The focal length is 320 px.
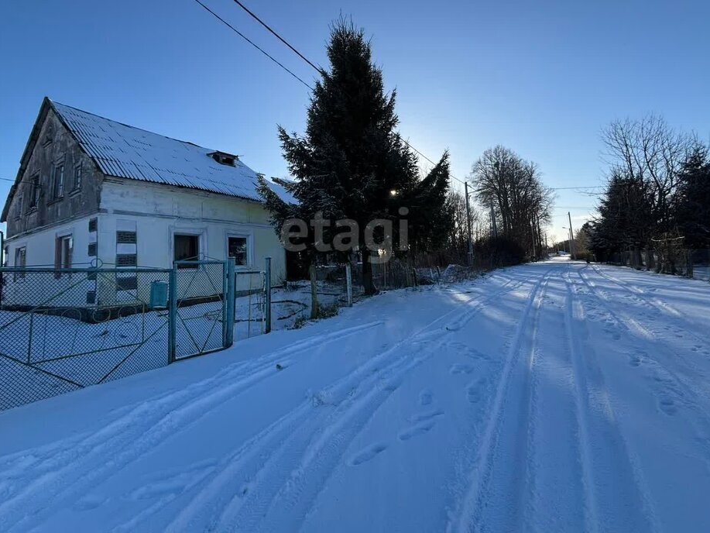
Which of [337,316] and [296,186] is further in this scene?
[296,186]

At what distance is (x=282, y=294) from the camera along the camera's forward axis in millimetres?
12433

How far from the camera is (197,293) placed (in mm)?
11676

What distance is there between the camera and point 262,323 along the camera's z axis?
7.83 meters

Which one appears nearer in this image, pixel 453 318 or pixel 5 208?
pixel 453 318

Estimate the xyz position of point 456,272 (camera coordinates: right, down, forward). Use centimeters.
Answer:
(521, 30, 1681)

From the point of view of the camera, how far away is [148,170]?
1103 cm

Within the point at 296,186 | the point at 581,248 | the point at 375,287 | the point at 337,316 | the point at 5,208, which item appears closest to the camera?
the point at 337,316

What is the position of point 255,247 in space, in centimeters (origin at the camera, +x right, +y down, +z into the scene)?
(-430, -81, 1370)

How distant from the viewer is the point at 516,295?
33.6 feet

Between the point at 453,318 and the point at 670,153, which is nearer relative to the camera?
the point at 453,318

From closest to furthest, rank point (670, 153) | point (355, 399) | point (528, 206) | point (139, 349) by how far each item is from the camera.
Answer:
point (355, 399) < point (139, 349) < point (670, 153) < point (528, 206)

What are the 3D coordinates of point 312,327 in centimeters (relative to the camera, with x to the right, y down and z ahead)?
(-96, 135, 714)

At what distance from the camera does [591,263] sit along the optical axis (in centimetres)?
3498

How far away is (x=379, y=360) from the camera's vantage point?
4.49 metres

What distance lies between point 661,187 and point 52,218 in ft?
104

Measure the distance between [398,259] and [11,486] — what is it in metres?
10.4

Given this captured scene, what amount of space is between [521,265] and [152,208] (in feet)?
106

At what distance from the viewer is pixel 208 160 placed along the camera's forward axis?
15195 millimetres

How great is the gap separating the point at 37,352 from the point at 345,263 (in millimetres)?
7285

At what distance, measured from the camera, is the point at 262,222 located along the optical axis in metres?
14.1

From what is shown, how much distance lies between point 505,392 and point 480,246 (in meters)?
25.6

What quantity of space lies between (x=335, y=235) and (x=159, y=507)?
7.99 meters
